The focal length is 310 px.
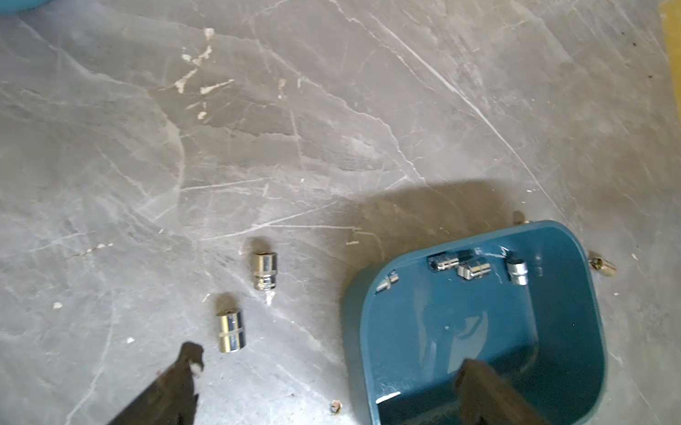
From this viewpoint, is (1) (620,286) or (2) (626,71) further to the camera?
(2) (626,71)

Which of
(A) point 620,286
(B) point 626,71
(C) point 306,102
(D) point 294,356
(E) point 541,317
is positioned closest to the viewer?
(D) point 294,356

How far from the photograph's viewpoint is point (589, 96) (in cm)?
44.5

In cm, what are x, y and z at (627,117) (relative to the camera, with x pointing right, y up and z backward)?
(42.5, 13.3, -47.6)

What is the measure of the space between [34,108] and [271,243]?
185 mm

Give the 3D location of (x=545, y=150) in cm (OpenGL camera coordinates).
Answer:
(25.4, 7.3, -39.5)

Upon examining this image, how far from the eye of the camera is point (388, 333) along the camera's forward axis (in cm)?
27.9

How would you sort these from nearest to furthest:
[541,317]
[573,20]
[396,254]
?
[396,254], [541,317], [573,20]

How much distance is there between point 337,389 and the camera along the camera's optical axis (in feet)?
0.852

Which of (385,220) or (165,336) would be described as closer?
(165,336)

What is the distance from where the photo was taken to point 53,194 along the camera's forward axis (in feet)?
0.639

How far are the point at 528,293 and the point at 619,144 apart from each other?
11.13 inches

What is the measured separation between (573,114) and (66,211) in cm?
56.2

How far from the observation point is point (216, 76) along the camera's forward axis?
0.805 ft

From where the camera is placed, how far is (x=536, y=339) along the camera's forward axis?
0.344 meters

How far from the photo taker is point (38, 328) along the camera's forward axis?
18.5 cm

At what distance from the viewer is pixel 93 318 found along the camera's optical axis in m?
0.197

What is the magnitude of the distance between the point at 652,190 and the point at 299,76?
544 millimetres

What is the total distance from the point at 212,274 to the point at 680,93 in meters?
0.774

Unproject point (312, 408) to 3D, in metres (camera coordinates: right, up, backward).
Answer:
(-0.024, -0.149, -0.250)

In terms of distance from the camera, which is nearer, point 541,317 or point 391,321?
point 391,321

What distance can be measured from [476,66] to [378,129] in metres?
0.161

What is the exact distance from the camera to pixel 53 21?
20.3 cm
